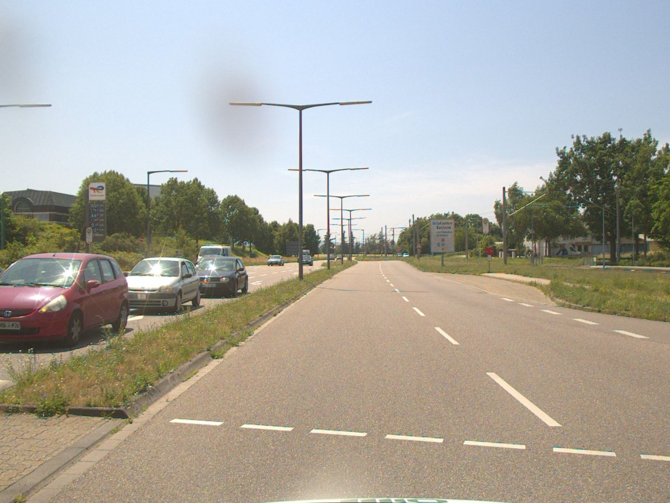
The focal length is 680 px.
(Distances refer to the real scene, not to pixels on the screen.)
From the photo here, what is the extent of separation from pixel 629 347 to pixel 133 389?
870cm

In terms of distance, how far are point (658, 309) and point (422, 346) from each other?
946 cm

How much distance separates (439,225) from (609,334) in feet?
176

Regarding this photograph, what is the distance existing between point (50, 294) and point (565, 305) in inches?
661

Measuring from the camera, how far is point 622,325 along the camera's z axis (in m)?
15.8

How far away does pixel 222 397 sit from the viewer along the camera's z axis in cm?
744

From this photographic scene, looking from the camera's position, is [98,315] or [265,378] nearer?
[265,378]

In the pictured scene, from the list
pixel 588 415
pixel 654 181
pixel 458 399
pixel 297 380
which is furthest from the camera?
pixel 654 181

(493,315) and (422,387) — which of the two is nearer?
(422,387)

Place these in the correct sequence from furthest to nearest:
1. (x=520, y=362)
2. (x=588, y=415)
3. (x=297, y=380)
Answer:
(x=520, y=362), (x=297, y=380), (x=588, y=415)

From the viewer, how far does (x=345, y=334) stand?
44.2 ft

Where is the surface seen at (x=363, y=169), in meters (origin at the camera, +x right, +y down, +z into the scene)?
(2.55, -7.06, 60.86)

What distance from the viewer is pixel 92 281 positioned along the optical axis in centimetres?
1217

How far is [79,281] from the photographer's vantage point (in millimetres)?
11928

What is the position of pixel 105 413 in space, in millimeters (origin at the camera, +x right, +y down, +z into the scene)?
(-2171, 1461, 6500)

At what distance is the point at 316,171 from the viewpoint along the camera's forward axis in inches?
2424

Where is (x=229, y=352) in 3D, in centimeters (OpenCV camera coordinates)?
(-170, 155, 1097)

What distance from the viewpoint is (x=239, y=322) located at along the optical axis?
1384cm

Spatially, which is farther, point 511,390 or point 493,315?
point 493,315

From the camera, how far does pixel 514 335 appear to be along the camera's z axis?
13.4 meters

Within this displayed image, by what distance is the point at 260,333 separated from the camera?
44.6ft

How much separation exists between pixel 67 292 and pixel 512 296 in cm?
2025

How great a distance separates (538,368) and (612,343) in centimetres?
363
